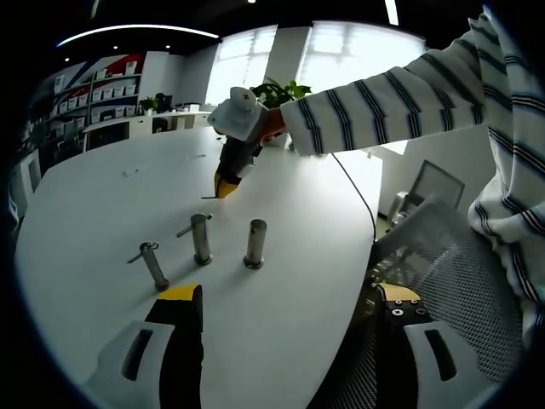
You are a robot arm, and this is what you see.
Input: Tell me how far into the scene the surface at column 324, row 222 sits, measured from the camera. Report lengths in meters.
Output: 0.357
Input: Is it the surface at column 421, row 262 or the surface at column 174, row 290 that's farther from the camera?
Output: surface at column 421, row 262
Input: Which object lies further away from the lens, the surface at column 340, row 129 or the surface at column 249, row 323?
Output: surface at column 340, row 129
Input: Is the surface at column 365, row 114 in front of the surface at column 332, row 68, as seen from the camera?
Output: Yes.
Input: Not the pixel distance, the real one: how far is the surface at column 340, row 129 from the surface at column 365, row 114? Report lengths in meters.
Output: 0.043
